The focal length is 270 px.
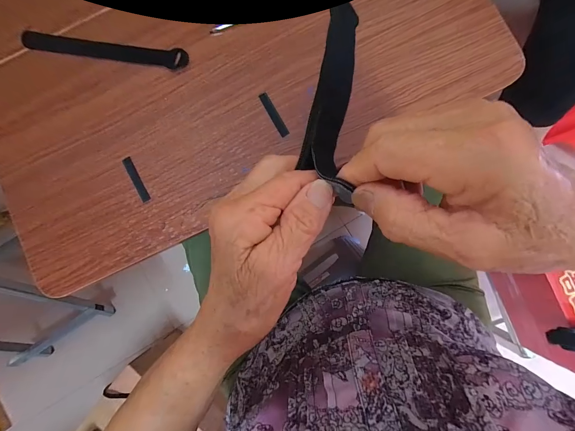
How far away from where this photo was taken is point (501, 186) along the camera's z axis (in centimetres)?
9.6

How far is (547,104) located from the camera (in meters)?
0.564

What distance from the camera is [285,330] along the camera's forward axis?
334 millimetres

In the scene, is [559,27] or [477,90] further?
[559,27]

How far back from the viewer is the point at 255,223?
0.438 ft

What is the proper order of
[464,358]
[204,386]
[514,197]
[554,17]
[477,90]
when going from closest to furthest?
[514,197] → [204,386] → [464,358] → [477,90] → [554,17]

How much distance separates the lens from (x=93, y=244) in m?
0.290

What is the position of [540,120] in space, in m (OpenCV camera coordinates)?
(0.558, -0.210, 0.593)

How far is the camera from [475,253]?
109mm

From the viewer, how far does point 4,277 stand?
2.238ft

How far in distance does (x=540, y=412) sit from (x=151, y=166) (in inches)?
14.97

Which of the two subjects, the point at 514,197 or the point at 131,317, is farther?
the point at 131,317

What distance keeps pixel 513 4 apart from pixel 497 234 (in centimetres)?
142.5

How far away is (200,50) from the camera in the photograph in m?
0.307

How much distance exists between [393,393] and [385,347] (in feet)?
0.122

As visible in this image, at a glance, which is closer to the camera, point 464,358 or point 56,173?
point 464,358

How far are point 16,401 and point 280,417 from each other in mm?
1108

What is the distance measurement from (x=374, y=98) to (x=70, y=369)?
1.240 meters

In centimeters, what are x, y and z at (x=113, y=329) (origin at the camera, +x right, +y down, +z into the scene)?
(-64.0, 42.2, 99.3)

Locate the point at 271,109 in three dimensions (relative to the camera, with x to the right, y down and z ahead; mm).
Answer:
(-18, -118, 300)

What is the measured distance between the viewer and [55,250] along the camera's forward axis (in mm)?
293

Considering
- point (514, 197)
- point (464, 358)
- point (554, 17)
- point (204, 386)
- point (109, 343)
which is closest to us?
point (514, 197)

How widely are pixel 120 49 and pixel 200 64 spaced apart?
0.341 feet
